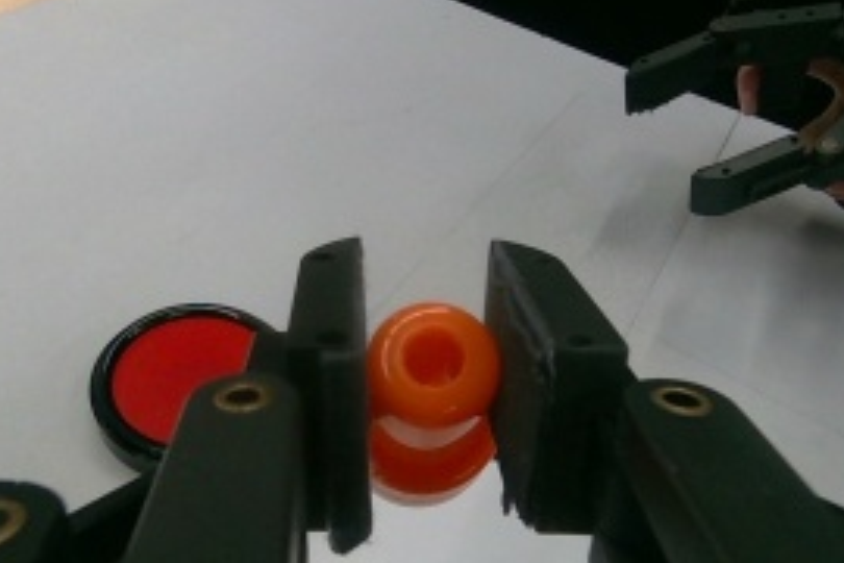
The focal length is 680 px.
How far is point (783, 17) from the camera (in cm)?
28.7
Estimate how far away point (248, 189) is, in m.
0.32
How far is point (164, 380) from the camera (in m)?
0.23
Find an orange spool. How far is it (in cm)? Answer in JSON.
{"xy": [429, 361], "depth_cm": 10.5}
